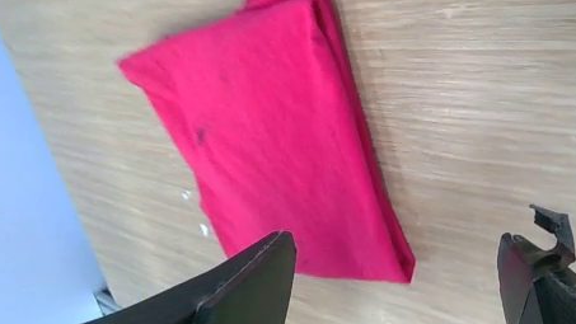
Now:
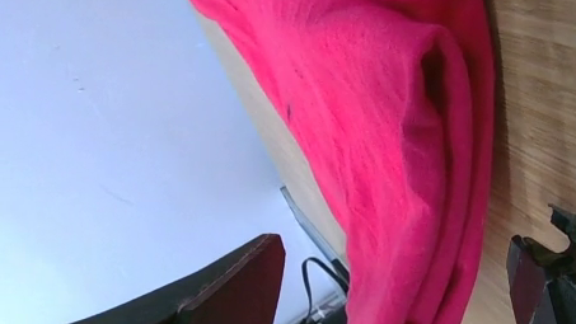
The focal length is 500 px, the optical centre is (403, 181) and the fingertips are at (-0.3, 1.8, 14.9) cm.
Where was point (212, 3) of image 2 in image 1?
[144, 69]
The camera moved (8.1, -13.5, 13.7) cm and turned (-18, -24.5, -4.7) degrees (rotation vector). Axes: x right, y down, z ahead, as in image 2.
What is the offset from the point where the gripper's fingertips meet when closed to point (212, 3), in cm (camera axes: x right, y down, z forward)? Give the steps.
In image 1: (144, 69)
Lens distortion: small
Corrected for the turn = (144, 69) rotated by (18, 24.5, 4.7) degrees = (379, -105)
Disparity in x = 379 − 212 = 167 px
Pixels from centre = 379 − 403 = -24 px
Depth = (focal length × move right − pixels from centre × move ahead) / disparity = (500 × 8.1 − (-24) × 13.7) / 167 = (4050 − (-328.8)) / 167 = 4378.8 / 167 = 26.2 cm
Right of the camera = (x − centre x) × depth / focal length = (212 − 403) × 26.2 / 500 = -10.0 cm
Down from the camera = (y − centre y) × depth / focal length = (3 − 181) × 26.2 / 500 = -9.3 cm
Offset = (right, down, depth) − fingertips = (-10.0, -9.3, 26.2) − (-0.3, 1.8, 14.9) = (-9.7, -11.1, 11.3) cm
Between the fingers? no
